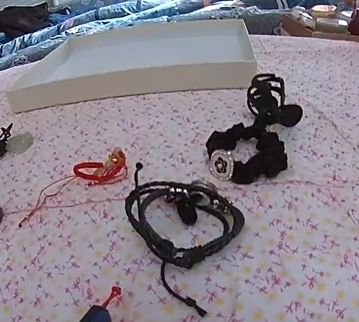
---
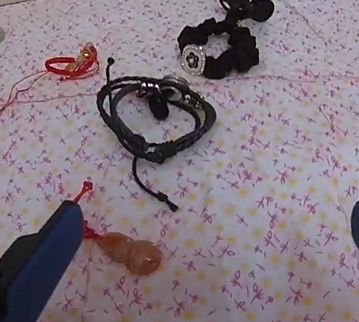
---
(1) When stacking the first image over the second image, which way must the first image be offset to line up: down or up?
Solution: up
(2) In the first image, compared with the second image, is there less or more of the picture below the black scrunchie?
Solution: less
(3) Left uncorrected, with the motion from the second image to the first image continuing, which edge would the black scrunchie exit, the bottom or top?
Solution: bottom
